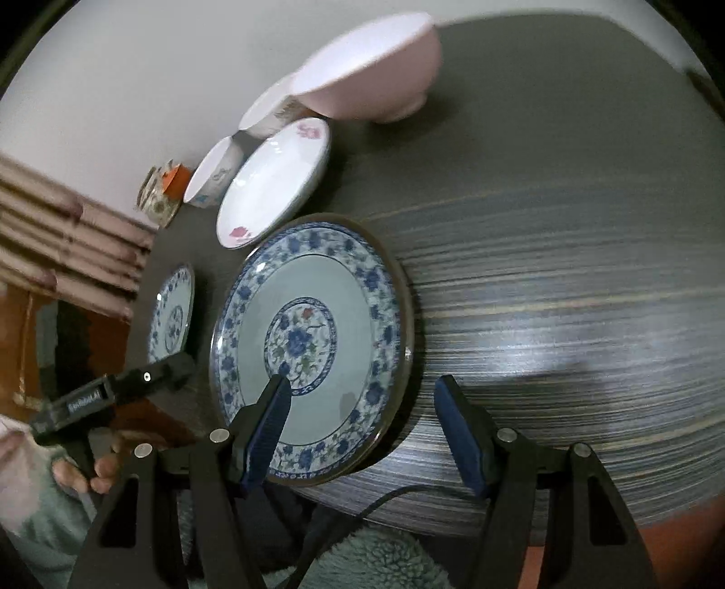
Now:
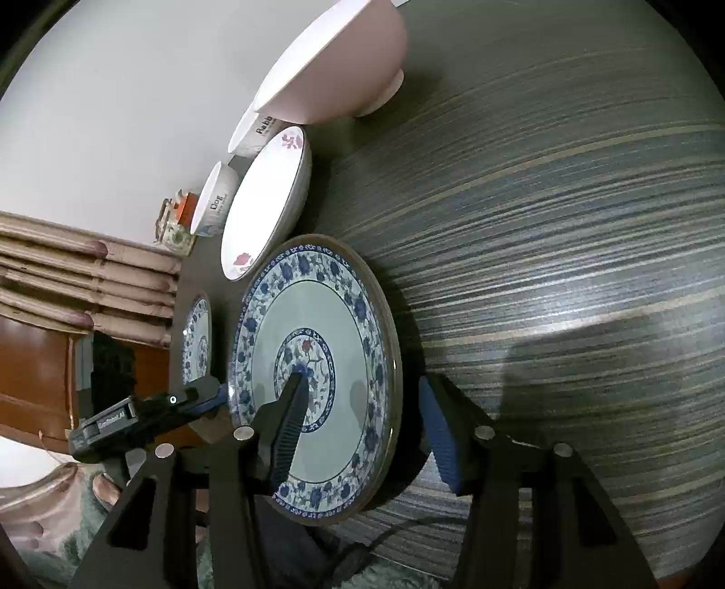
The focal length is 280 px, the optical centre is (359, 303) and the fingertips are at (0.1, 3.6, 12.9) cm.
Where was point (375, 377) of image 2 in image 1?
[382, 337]
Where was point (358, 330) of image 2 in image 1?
[366, 298]
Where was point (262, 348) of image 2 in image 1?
[254, 315]
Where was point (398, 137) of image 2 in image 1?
[413, 148]
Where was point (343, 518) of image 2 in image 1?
[337, 475]
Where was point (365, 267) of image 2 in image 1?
[384, 245]
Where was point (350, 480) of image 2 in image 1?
[348, 435]
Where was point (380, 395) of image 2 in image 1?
[387, 352]
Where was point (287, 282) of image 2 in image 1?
[292, 255]
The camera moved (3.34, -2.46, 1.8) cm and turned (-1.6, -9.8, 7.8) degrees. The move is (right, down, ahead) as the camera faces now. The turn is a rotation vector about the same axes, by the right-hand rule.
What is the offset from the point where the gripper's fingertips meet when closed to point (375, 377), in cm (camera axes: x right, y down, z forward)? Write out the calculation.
Same point in image 1: (382, 337)
Lens distortion: small
Without the rotation = (382, 337) rotated by (1.6, 9.8, -7.8) degrees = (435, 323)
Disparity in x = 435 - 375 = 60 px
Pixels from centre = 435 - 359 = 76 px
Depth = (focal length * move right - pixels from centre * move ahead) / disparity = (280 * 3.34 - 76 * 1.8) / 60 = (935.2 - 136.8) / 60 = 798.4 / 60 = 13.3 cm
Right of the camera = (x - centre x) * depth / focal length = (375 - 359) * 13.3 / 280 = 0.8 cm
Down from the camera = (y - centre y) * depth / focal length = (377 - 303) * 13.3 / 280 = 3.5 cm
From the fingertips = (right, down, depth) - fingertips = (0.8, 3.5, 13.3) - (0.1, 3.6, 12.9) = (0.7, -0.1, 0.4) cm
Between the fingers? yes
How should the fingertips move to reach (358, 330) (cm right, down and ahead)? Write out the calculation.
Same point in image 1: (366, 298)
Lens distortion: small
Without the rotation = (366, 298) rotated by (1.6, 9.8, -7.8) degrees = (413, 286)
Disparity in x = 413 - 358 = 55 px
Pixels from centre = 413 - 359 = 54 px
Depth = (focal length * move right - pixels from centre * move ahead) / disparity = (280 * 3.34 - 54 * 1.8) / 55 = (935.2 - 97.2) / 55 = 838 / 55 = 15.2 cm
Right of the camera = (x - centre x) * depth / focal length = (358 - 359) * 15.2 / 280 = -0.1 cm
Down from the camera = (y - centre y) * depth / focal length = (330 - 303) * 15.2 / 280 = 1.5 cm
From the fingertips = (right, down, depth) - fingertips = (-0.1, 1.5, 15.2) - (0.1, 3.6, 12.9) = (-0.2, -2.1, 2.3) cm
Between the fingers? no
